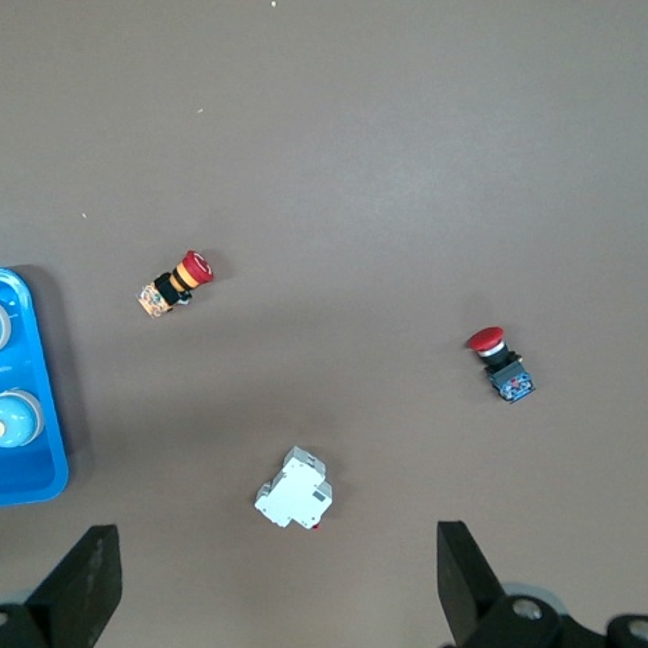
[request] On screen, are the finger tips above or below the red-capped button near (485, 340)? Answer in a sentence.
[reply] In the photo, the finger tips are below the red-capped button near (485, 340).
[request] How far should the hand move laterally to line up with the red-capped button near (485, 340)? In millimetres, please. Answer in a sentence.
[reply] Compared with the fingertips, the red-capped button near (485, 340) sits off to the side by 193 millimetres right.
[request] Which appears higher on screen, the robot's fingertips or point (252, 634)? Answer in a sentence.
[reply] The robot's fingertips are higher in the picture.
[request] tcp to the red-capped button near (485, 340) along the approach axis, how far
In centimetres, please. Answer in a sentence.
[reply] The along-axis distance from the fingertips to the red-capped button near (485, 340) works out to 39.7 centimetres.
